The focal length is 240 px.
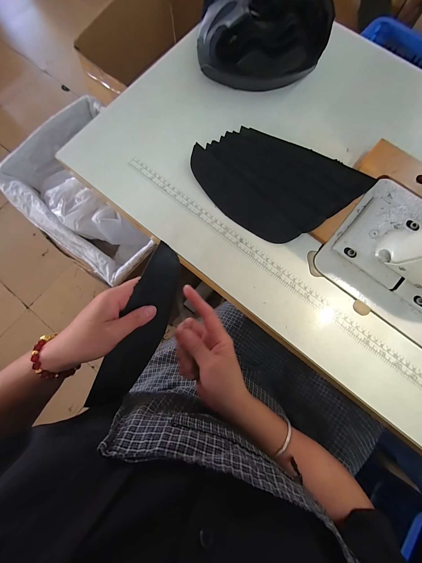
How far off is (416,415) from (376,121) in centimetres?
48.2

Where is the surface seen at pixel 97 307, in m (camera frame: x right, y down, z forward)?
(-0.124, 0.029, 0.267)

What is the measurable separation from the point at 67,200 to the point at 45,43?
1.666 meters

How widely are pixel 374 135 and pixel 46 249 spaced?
4.455ft

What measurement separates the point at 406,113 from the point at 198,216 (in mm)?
428

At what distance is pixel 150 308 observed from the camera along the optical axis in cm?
29.7

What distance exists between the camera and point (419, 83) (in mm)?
450

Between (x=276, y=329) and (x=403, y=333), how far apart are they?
0.181m

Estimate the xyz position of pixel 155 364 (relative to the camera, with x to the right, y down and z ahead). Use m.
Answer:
(-0.108, 0.162, 0.477)

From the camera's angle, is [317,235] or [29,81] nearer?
[317,235]

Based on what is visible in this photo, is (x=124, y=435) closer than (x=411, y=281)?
Yes

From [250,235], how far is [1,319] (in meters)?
1.328

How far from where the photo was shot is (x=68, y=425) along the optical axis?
236mm

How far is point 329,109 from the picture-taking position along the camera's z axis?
1.445 feet

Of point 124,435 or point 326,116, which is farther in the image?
point 326,116

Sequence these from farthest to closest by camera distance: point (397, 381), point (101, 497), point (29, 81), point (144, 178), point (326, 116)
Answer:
1. point (29, 81)
2. point (326, 116)
3. point (144, 178)
4. point (397, 381)
5. point (101, 497)

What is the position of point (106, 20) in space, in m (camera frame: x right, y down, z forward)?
(-0.308, -0.770, 0.720)

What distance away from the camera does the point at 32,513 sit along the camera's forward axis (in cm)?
15.4

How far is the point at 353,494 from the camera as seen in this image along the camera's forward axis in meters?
0.292

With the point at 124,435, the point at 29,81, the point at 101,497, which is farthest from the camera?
the point at 29,81

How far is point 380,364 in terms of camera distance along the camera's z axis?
0.335 meters

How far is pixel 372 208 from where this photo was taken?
36.2cm

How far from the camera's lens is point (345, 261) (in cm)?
36.2
